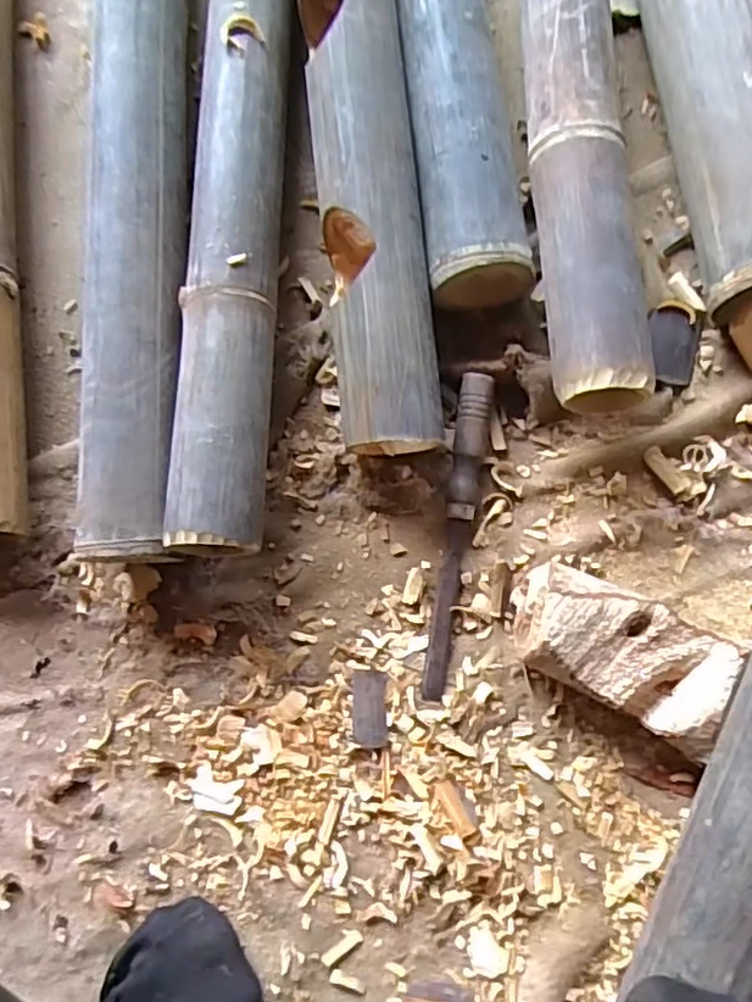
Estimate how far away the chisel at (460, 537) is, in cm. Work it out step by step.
Endpoints: (479, 373), (438, 701)
True size ≈ 24.5 cm
Size in pixels = √((479 − 438)² + (701 − 373)²) = 331 px
Focal length ≈ 700 px
Distance from the camera = focal length × true size ÷ size in pixels = 700 × 24.5 ÷ 331 = 51.8 cm
